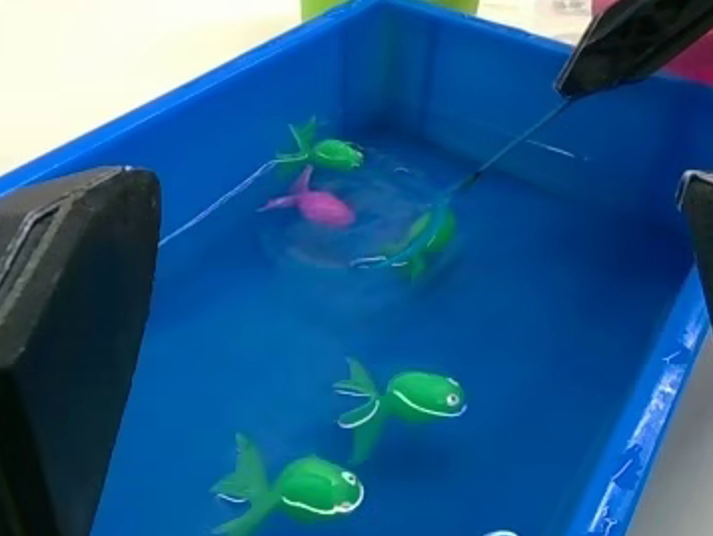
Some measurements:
1. camera-to-pixel (398, 249) minus camera-to-pixel (276, 501), in cm? Roughly is fine. Tell me briefly.
Estimated 9 centimeters.
2. Depth-wise, pixel (28, 419) or pixel (528, 49): which comes first? Answer in a sentence.
Pixel (28, 419) is closest.
3. For this image, determine the depth of pixel (240, 465). [cm] Roughly is fine. Tell me briefly.
Around 23 centimeters.
4. For this image, is pixel (398, 85) less than 30 centimeters away from the camera? Yes or no?
No.
5. Find the distance between pixel (238, 429) and the camera. [cm] Roughly is fine. Tell me briefly.
About 24 centimeters from the camera.
